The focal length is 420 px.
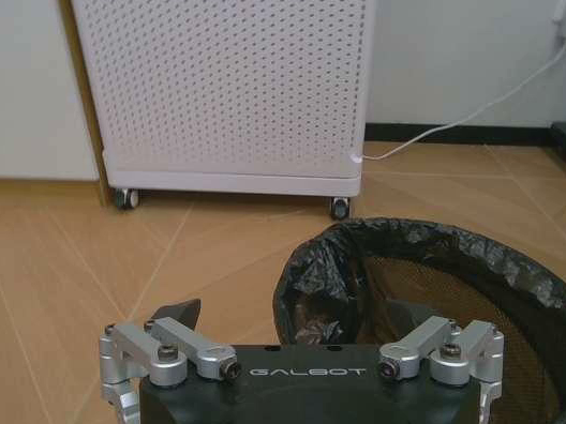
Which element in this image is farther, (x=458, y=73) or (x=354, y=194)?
(x=458, y=73)

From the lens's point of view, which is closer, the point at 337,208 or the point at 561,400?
the point at 561,400

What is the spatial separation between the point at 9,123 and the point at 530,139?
138.2 cm

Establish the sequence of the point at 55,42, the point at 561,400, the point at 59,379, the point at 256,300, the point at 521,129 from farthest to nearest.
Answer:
1. the point at 521,129
2. the point at 55,42
3. the point at 256,300
4. the point at 59,379
5. the point at 561,400

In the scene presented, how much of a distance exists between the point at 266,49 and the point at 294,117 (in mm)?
135

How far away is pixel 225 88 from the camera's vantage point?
80.7cm

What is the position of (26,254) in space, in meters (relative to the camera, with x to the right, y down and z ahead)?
(-0.514, 0.085, 0.829)

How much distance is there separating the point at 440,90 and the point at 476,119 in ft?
0.480

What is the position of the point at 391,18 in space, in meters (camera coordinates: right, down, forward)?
(0.298, -0.532, 1.161)

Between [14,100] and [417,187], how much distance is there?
3.048 feet

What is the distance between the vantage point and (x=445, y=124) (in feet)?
4.220

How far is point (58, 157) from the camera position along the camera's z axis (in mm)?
906

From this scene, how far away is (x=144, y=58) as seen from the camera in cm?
79.4

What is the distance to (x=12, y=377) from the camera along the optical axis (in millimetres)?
570

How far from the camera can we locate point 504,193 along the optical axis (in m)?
1.028

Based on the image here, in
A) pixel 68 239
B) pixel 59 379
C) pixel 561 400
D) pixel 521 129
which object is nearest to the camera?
pixel 561 400

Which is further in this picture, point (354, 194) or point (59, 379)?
point (354, 194)

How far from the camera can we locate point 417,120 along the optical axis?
1291mm

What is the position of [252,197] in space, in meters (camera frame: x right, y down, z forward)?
(-0.074, -0.035, 1.020)

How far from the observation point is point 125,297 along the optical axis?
0.715 m

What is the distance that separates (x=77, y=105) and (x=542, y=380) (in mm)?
876

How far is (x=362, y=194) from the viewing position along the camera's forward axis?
1.032 m

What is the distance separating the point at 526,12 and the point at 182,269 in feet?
3.609
